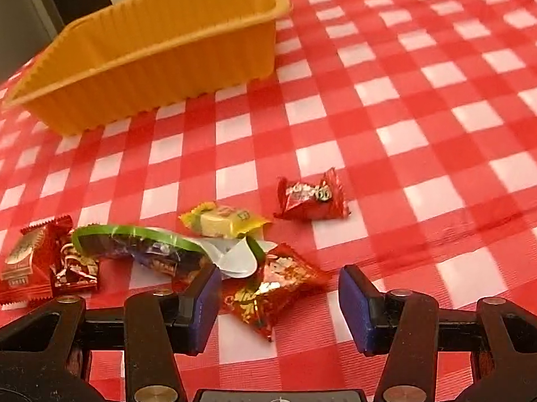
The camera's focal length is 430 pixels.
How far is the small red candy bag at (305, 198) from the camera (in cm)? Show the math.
Physical span ≈ 3.7 cm
Opposite edges: (279, 204), (343, 191)
Span in pixels = sqrt((343 - 279)^2 + (204 - 191)^2) = 65 px
Depth = focal length * physical span / span in pixels = 430 * 3.7 / 65 = 24.5 cm
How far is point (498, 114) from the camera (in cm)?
26.0
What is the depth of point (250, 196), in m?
0.265
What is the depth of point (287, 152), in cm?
28.5
